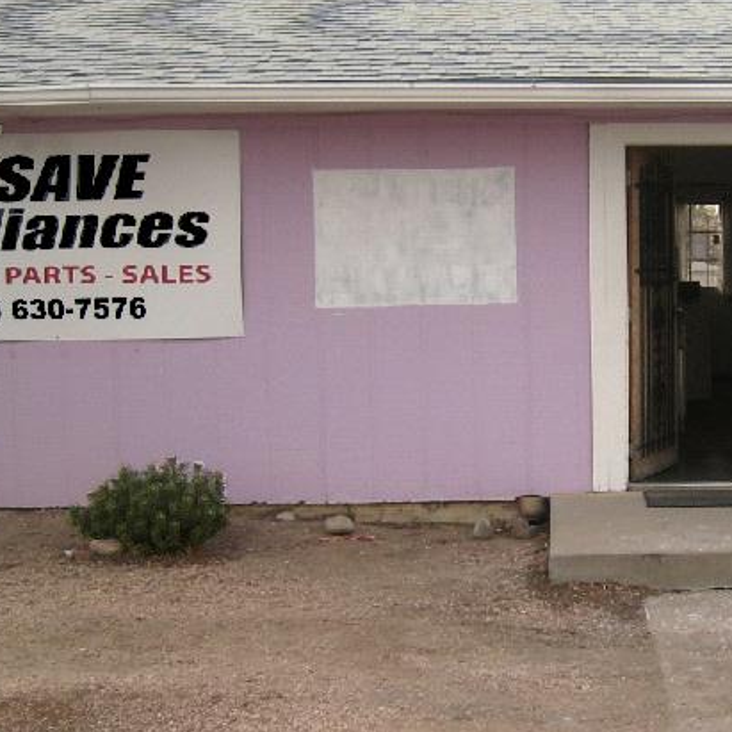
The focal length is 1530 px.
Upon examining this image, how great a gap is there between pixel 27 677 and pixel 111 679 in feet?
1.16

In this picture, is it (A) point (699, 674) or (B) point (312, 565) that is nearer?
(A) point (699, 674)

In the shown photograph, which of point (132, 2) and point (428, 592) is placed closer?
point (428, 592)

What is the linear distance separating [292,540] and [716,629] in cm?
288

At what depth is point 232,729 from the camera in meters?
5.66

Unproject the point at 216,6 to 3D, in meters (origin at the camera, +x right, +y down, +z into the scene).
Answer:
(-1.00, -2.42, 10.44)

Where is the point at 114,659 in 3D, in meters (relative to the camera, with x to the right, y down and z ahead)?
(-1.07, 1.26, 6.64)

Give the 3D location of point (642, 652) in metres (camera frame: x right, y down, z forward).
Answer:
(1.19, 1.24, 6.51)

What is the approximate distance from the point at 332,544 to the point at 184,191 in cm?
225

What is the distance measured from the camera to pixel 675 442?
32.8 feet

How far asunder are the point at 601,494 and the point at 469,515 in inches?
31.3

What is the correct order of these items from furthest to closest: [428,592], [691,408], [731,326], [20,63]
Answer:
[731,326] → [691,408] → [20,63] → [428,592]

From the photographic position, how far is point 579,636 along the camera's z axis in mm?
6789

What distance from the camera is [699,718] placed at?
18.4 feet

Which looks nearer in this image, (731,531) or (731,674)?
(731,674)

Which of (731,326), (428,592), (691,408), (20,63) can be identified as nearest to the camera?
(428,592)

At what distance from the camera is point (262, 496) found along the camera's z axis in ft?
30.2

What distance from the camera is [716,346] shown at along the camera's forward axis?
15.7 metres

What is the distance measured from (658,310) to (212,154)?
2.98 m

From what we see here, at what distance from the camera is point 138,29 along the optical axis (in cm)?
979

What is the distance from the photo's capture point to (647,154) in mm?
9422

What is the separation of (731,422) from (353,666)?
628cm

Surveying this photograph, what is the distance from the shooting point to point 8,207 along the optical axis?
9230mm
